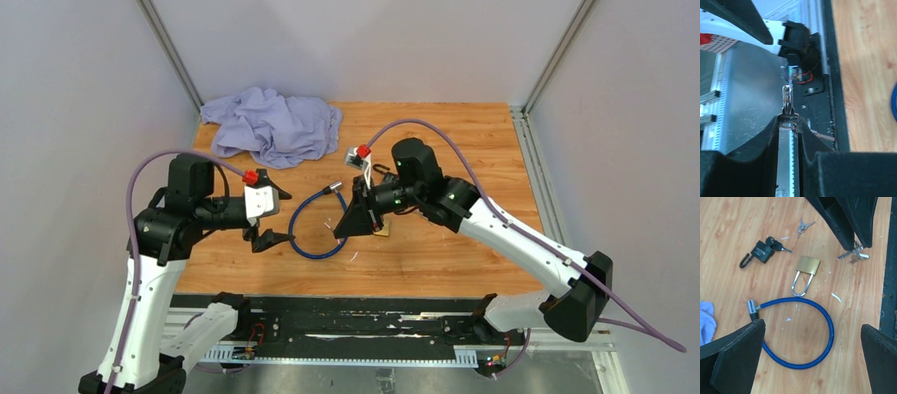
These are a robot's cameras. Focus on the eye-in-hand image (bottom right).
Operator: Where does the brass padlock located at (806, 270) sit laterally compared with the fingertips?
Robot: 2.4 cm left
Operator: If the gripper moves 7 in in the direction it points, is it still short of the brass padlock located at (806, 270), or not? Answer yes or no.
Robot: Yes
